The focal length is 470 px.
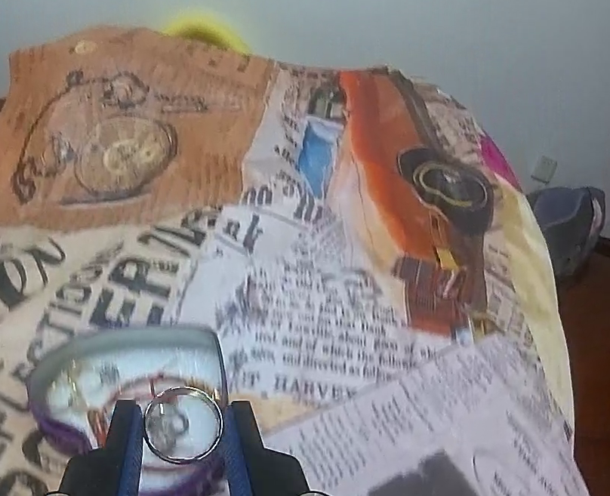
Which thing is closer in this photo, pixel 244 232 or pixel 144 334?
pixel 144 334

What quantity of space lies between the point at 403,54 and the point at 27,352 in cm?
137.0

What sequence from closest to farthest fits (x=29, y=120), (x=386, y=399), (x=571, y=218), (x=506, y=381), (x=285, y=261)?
(x=386, y=399)
(x=506, y=381)
(x=285, y=261)
(x=29, y=120)
(x=571, y=218)

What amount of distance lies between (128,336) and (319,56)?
1.297 meters

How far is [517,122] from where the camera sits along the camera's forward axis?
56.35 inches

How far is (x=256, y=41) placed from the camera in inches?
52.17

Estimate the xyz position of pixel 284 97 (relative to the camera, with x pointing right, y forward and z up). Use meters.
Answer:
(-0.024, 0.726, 0.241)

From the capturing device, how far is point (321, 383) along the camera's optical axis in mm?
258

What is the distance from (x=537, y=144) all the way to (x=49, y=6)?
1.675m

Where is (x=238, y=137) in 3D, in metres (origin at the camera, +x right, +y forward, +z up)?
(-0.074, 0.539, 0.131)

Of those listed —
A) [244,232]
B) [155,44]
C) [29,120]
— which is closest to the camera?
[244,232]

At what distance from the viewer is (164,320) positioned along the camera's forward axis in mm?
271

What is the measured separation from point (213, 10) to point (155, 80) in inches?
32.68

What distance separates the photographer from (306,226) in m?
0.436

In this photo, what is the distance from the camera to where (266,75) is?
2.461 ft

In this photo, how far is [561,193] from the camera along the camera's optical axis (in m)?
1.381

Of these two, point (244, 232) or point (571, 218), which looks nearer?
point (244, 232)

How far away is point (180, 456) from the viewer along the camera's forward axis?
185 millimetres

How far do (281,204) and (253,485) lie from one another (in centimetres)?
38.3

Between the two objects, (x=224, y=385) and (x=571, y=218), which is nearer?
(x=224, y=385)

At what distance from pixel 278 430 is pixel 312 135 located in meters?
0.467

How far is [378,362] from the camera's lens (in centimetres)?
27.6

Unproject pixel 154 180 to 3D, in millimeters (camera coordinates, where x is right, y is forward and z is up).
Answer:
(-165, 500, 78)
